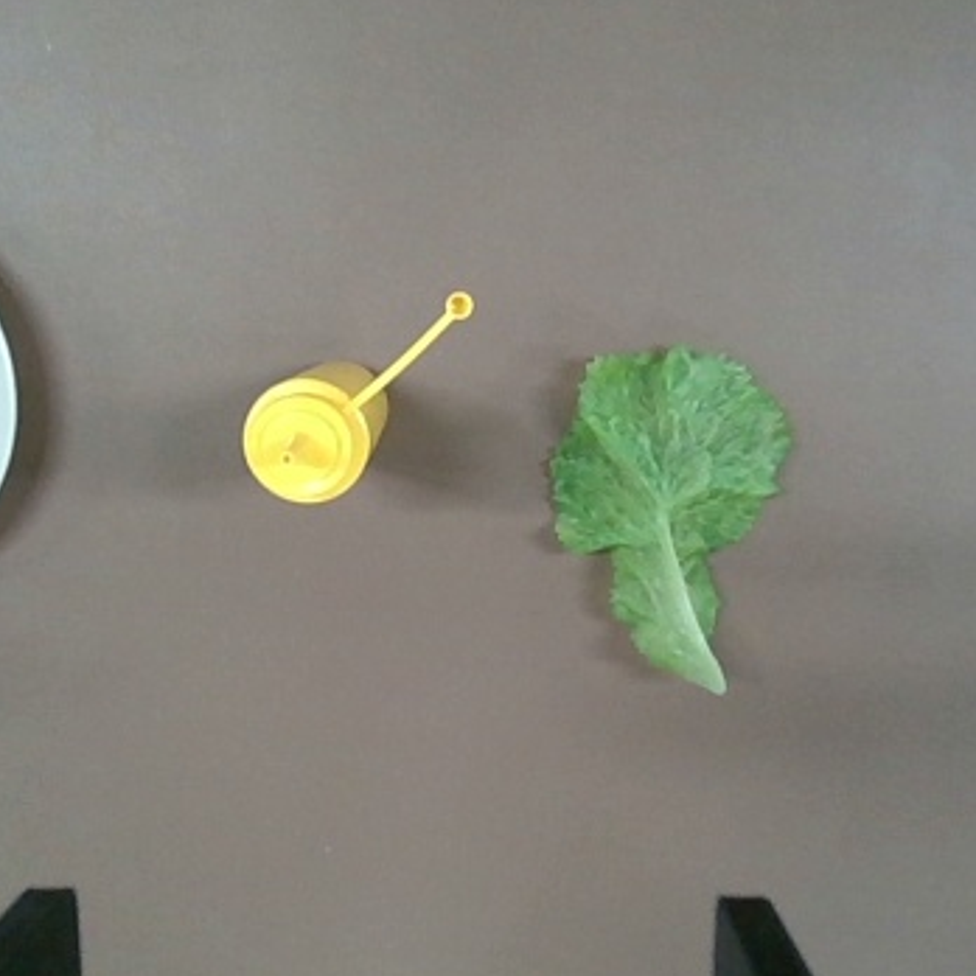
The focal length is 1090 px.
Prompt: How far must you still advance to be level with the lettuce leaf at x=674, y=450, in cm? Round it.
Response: About 38 centimeters

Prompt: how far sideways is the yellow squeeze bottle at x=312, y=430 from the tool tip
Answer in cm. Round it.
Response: 5 centimeters left

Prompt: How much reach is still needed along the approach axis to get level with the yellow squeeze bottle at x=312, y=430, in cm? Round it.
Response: About 24 centimeters

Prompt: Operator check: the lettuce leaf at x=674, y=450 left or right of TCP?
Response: Right

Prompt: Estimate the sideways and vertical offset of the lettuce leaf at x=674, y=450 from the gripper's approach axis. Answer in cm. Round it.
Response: 11 centimeters right / 5 centimeters up

